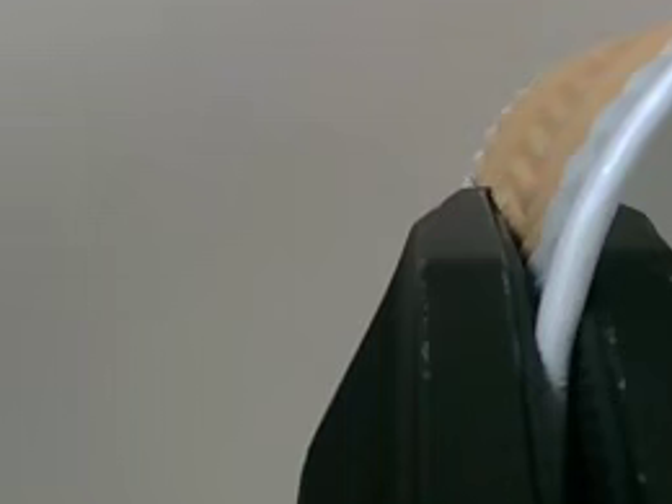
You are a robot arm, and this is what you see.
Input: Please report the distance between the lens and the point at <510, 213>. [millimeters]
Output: Looks like 81 mm.
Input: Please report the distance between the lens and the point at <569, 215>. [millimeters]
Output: Looks like 71 mm.
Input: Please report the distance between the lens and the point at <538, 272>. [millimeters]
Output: Looks like 74 mm.
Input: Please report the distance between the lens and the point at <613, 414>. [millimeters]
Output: Looks like 64 mm.
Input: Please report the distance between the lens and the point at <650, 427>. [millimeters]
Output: Looks like 63 mm.
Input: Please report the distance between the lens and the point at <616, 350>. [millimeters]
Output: Looks like 67 mm.
